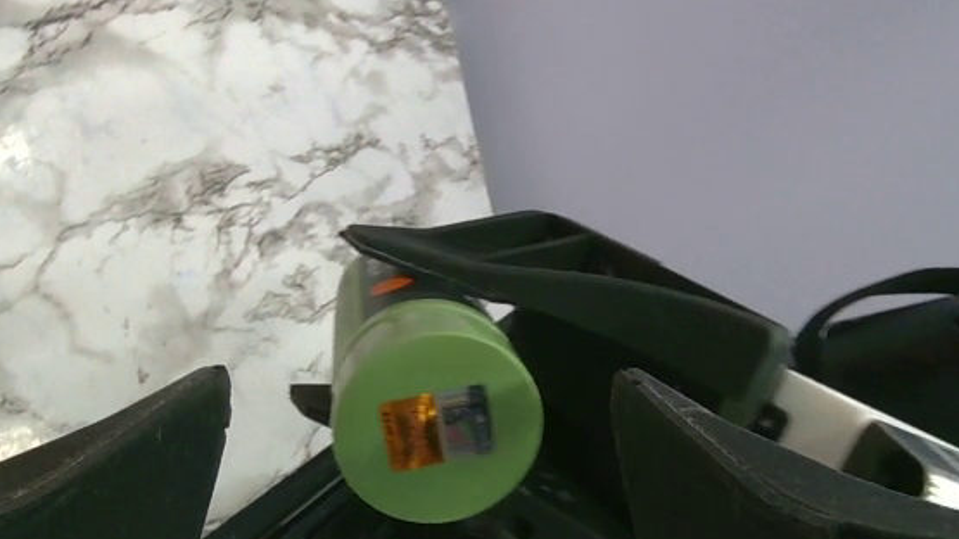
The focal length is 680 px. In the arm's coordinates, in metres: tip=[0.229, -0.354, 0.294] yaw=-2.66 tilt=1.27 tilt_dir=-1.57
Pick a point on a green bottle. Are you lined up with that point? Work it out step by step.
Green bottle: pixel (436, 405)
Going straight down, the gripper lands at: (399, 382)
Offset right in the image ≈ 0.009 m
Offset up in the image ≈ -0.005 m
Image right, in the arm's axes = (cos(yaw), sin(yaw)) = (cos(-2.66), sin(-2.66)) = (-0.886, -0.463)
Image up, in the arm's axes = (-sin(yaw), cos(yaw)) = (0.463, -0.886)
Move = offset right × image right + offset up × image up = 0.009 × (-0.886, -0.463) + (-0.005) × (0.463, -0.886) = (-0.010, 0.000) m
New position = tip + move = (0.229, -0.354) + (-0.010, 0.000) = (0.219, -0.354) m
Length of the move = √((-0.010)² + 0.000²) = 0.010 m
Lined up (within 0.02 m)? 0.010 < 0.02, so yes
